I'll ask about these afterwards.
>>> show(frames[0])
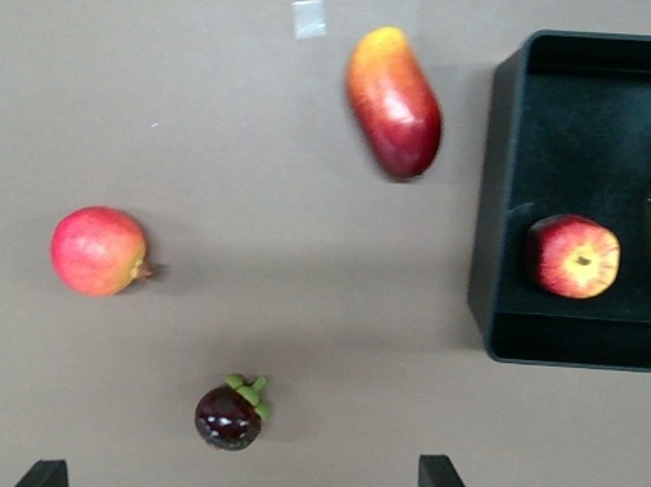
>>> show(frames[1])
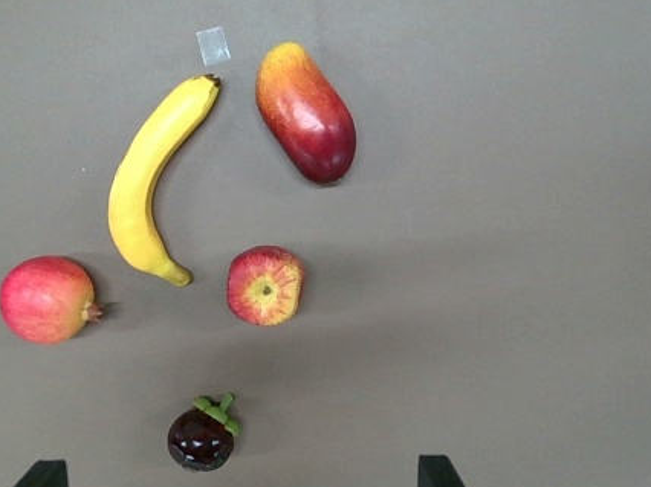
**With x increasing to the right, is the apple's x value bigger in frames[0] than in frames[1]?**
Yes.

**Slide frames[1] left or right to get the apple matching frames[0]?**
Right.

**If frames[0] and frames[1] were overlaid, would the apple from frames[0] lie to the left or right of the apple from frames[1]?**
Right.

